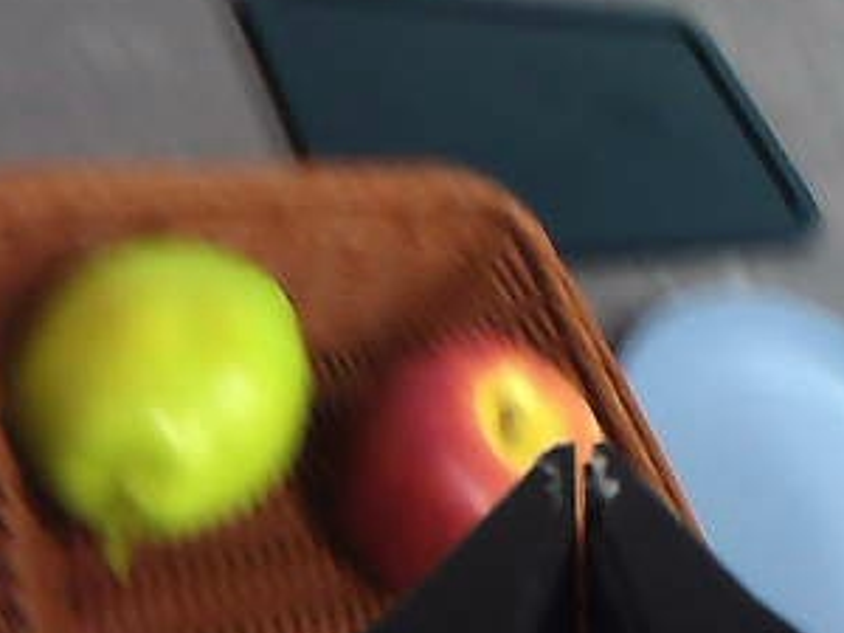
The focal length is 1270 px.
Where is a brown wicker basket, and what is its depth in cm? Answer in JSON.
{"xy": [395, 257], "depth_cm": 41.9}
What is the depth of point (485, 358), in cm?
35.3
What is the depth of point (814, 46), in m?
0.76
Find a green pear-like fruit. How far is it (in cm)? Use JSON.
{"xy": [161, 384], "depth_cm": 29.7}
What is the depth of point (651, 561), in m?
0.10
